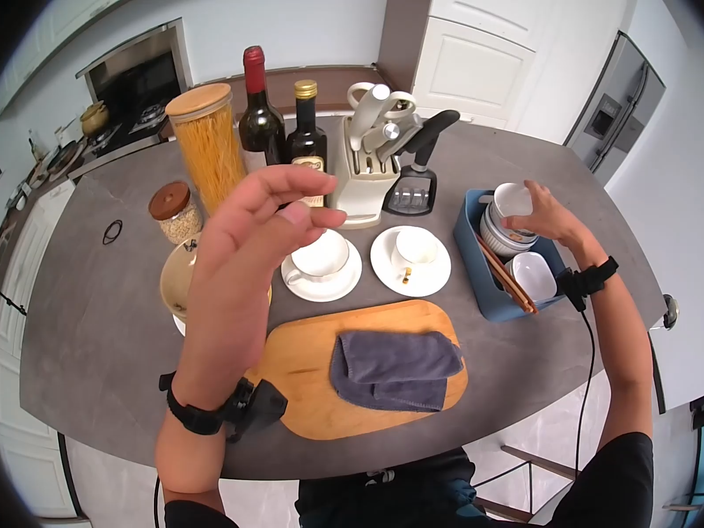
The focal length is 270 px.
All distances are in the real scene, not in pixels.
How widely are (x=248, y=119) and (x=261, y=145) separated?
0.05 metres

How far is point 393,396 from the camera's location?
1.098 ft

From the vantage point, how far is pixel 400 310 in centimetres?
41.9

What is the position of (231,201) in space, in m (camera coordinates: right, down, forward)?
(-0.077, -0.039, 0.157)

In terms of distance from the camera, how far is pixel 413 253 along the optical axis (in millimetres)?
438

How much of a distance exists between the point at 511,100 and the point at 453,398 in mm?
1425

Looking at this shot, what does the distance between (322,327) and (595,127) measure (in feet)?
7.02

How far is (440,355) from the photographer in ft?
1.15

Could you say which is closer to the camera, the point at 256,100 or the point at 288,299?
the point at 256,100

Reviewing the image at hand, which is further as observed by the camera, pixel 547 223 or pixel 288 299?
pixel 288 299

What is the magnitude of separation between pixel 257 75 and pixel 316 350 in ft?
1.29

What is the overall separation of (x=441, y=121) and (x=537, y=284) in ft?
1.15

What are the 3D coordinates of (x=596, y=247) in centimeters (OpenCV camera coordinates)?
(33.2, -2.5, 25.8)

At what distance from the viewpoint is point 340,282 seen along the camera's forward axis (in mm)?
420

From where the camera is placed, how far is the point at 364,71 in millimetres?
1293

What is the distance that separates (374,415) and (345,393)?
5.2 centimetres

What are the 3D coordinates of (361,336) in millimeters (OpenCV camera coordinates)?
(14, 104, 378)

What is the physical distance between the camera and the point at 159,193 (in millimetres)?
408

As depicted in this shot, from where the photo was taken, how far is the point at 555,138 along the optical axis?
1279 mm

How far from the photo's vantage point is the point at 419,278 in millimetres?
428
